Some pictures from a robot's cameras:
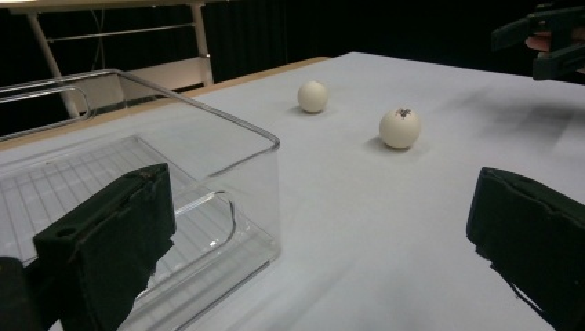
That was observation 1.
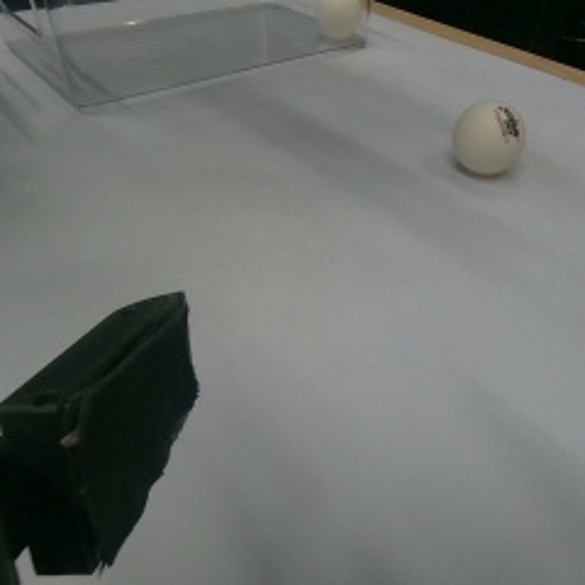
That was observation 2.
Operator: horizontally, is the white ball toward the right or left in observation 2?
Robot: right
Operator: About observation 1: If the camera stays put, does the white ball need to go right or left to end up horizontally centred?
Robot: left
